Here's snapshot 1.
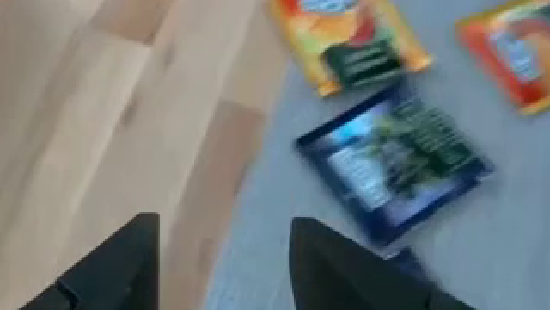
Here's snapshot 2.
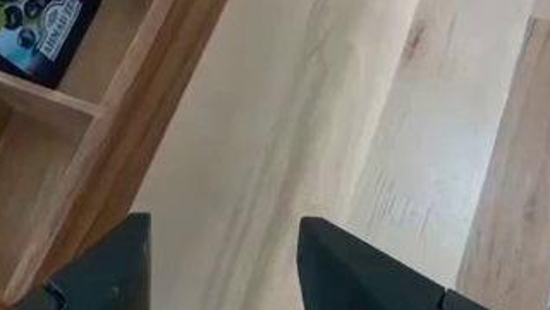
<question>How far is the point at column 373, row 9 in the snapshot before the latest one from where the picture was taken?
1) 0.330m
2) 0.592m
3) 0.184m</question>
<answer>1)</answer>
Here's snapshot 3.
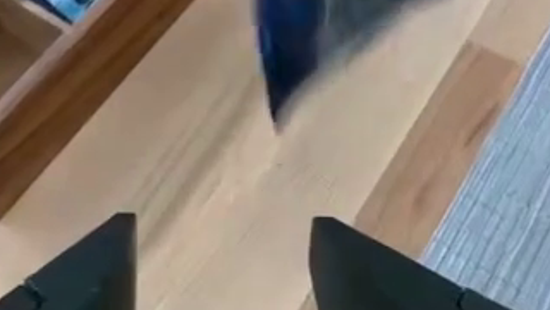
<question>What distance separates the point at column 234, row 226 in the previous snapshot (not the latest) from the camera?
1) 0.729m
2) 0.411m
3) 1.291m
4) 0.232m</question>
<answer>4)</answer>
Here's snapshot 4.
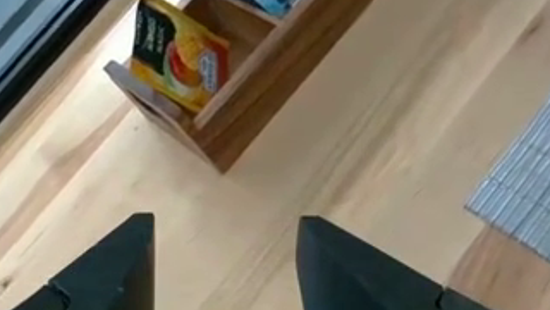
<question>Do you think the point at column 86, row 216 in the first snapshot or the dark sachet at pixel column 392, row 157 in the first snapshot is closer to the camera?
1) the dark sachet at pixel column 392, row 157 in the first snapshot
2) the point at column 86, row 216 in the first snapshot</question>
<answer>2)</answer>
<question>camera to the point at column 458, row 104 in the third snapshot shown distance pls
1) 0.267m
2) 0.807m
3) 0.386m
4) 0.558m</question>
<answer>1)</answer>
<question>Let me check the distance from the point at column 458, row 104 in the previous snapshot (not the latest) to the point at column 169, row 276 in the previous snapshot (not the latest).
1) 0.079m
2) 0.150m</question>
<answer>2)</answer>
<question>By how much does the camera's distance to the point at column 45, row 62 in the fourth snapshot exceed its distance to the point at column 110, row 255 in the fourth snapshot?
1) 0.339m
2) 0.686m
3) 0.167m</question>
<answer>1)</answer>
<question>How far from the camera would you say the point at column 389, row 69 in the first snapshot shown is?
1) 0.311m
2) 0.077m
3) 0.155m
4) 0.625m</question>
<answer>1)</answer>
